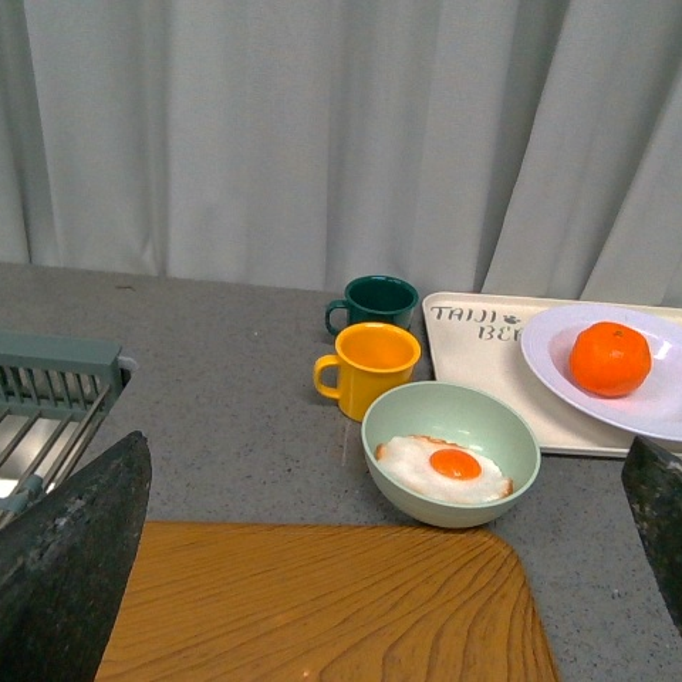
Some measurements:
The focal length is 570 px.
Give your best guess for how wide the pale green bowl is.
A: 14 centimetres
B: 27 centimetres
A
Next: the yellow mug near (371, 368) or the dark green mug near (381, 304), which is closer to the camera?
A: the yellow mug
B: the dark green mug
A
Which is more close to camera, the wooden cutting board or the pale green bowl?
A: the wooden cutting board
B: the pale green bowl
A
